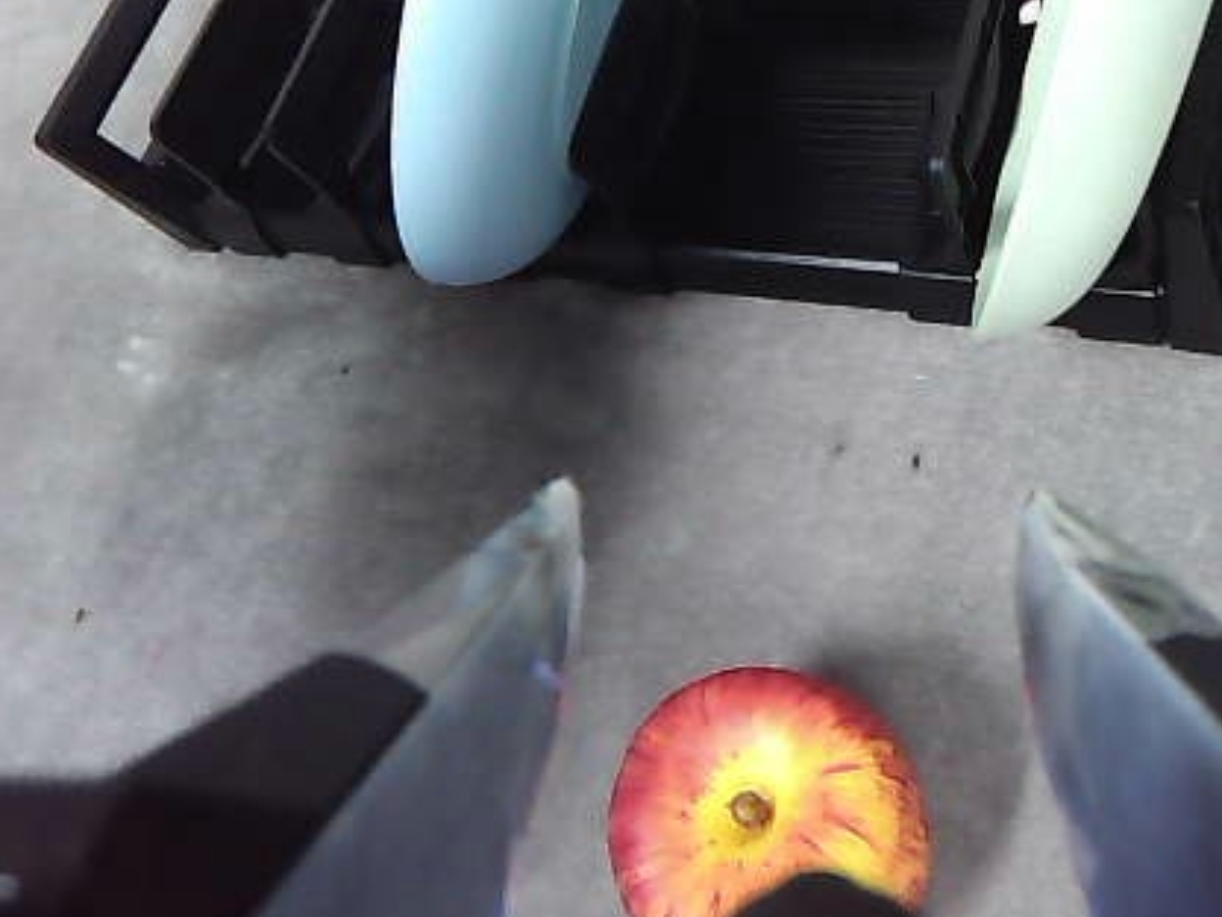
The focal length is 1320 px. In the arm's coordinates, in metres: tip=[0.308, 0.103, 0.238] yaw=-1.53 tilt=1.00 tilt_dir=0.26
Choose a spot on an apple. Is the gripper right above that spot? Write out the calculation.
Apple: pixel (765, 777)
Going straight down, the gripper lands at: (1092, 895)
Error right in the image ≈ -0.062 m
Error up in the image ≈ 0.019 m
Image right, in the arm's axes = (cos(yaw), sin(yaw)) = (cos(-1.53), sin(-1.53)) = (0.041, -0.999)
Image up, in the arm's axes = (-sin(yaw), cos(yaw)) = (0.999, 0.041)
Move = error right × image right + error up × image up = -0.062 × (0.041, -0.999) + 0.019 × (0.999, 0.041) = (0.016, 0.063) m
New position = tip + move = (0.308, 0.103) + (0.016, 0.063) = (0.324, 0.166) m
Distance to move = √(0.016² + 0.063²) = 0.065 m
Lined up (within 0.02 m)? 0.065 ≥ 0.02, so no
